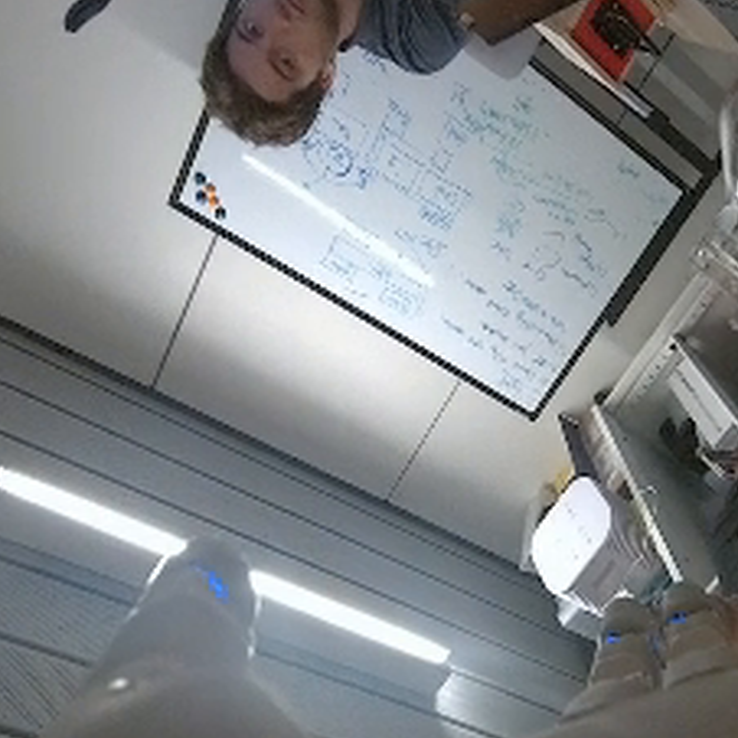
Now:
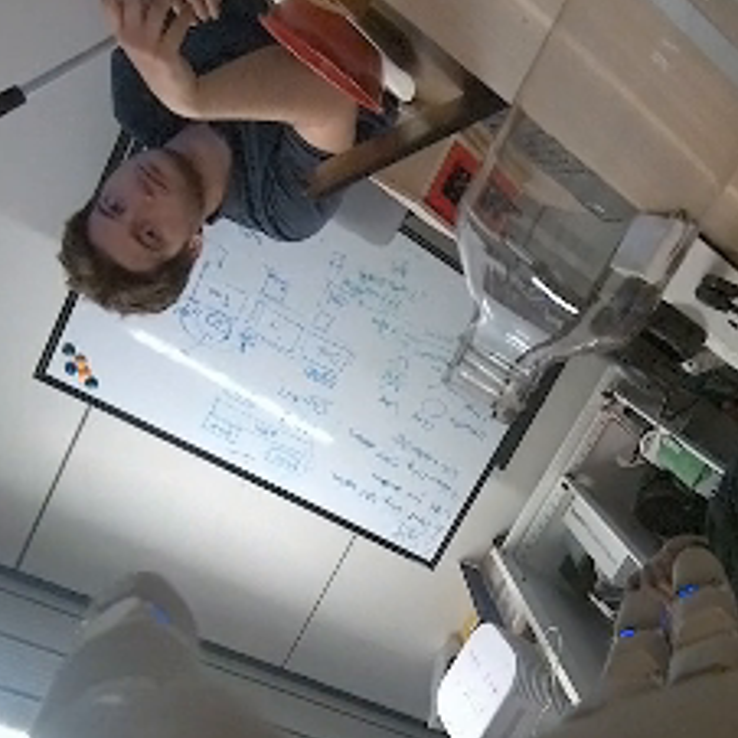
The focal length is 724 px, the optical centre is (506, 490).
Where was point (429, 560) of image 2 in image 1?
[530, 411]
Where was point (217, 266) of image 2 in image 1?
[340, 95]
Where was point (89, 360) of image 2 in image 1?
[218, 190]
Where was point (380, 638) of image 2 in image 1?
[479, 482]
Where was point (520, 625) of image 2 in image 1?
[616, 482]
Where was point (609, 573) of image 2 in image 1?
[710, 439]
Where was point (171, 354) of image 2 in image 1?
[293, 188]
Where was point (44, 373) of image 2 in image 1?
[176, 201]
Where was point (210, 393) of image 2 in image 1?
[330, 230]
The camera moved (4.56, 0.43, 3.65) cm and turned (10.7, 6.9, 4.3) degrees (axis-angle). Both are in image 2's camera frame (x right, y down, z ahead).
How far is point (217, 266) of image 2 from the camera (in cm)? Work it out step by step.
Same point in image 1: (340, 95)
Lens distortion: small, but non-square pixels can throw off triangulation
Depth ~ 186.4 cm
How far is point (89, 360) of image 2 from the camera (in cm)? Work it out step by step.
Same point in image 1: (218, 190)
Lens distortion: small, but non-square pixels can throw off triangulation
Depth ~ 186.3 cm
